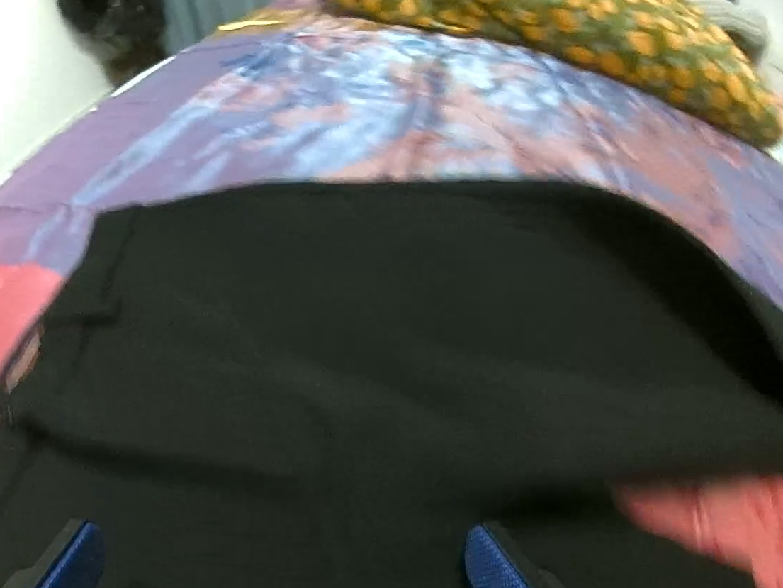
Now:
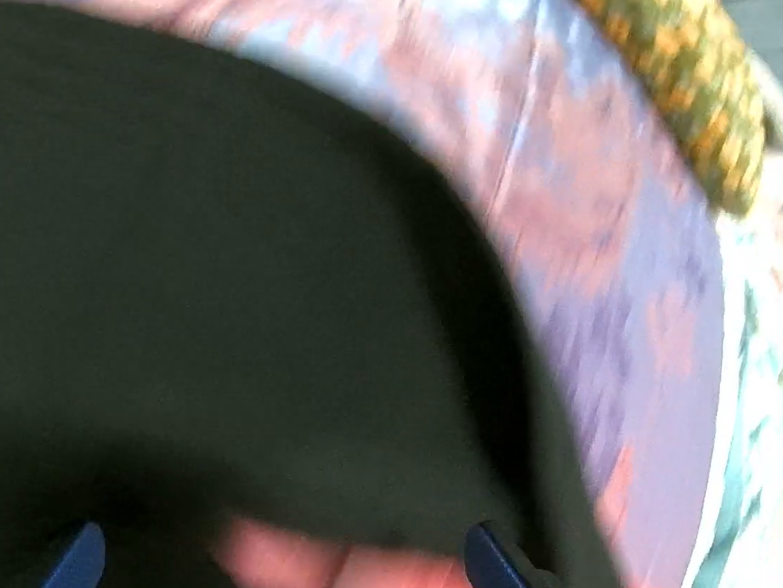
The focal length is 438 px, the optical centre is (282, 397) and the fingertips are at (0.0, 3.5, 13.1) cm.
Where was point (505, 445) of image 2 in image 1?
[767, 374]
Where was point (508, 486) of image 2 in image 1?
out of view
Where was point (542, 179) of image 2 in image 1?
[655, 198]
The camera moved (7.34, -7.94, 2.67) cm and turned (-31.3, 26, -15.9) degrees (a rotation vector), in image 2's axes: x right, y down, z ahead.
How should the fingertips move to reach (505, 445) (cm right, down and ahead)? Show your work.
Same point in image 1: (767, 374)
Lens distortion: too large to triangulate
Depth: about 19.6 cm
Right of the camera: about 11.1 cm
Down from the camera: about 2.4 cm
Offset = (right, down, depth) - fingertips = (11.1, 2.4, 19.6) - (0.0, 3.5, 13.1) = (11.1, -1.1, 6.5) cm
Between the fingers? no
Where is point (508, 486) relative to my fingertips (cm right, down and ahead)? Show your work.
Same point in image 1: out of view, so can't triangulate
Depth: about 19.9 cm
Right of the camera: about 11.6 cm
Down from the camera: about 4.6 cm
Offset = (right, down, depth) - fingertips = (11.6, 4.6, 19.9) - (0.0, 3.5, 13.1) = (11.6, 1.1, 6.8) cm
Between the fingers? no
